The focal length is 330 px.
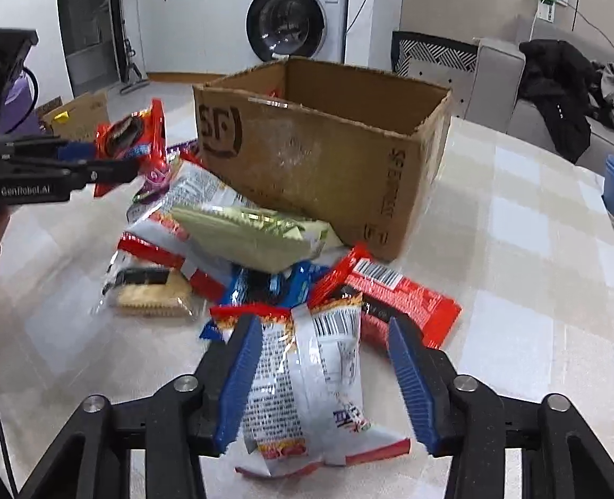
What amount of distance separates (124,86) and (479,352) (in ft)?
10.278

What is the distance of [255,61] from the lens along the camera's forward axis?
1.831 m

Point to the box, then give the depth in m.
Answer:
[310,149], 0.221 m

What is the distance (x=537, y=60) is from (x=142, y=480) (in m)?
1.629

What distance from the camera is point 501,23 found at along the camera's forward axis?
4.348 ft

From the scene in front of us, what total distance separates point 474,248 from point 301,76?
10.88 inches

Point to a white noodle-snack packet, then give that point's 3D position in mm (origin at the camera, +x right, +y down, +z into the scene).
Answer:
[310, 379], at (1, 59, 139)

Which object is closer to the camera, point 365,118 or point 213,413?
point 213,413

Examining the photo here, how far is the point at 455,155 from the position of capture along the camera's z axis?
1.289ft

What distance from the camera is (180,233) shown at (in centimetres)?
20.6

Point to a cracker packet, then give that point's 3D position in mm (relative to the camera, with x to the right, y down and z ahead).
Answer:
[151, 294], at (-113, 33, 215)

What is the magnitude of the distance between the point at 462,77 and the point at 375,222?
1.952 meters

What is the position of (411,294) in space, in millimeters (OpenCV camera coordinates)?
(69, 30, 207)

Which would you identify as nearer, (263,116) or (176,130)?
(263,116)

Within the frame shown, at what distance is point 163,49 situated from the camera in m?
2.121

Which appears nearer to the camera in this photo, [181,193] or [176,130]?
[181,193]

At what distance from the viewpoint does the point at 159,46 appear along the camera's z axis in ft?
6.931

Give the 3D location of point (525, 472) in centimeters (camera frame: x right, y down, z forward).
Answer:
(5.4, 5.7, 5.3)

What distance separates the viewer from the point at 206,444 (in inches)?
2.55

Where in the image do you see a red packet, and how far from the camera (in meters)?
(406, 299), 0.203 meters

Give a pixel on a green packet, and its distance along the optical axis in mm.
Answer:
[252, 234], 171 mm

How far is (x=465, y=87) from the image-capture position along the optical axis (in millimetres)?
1662
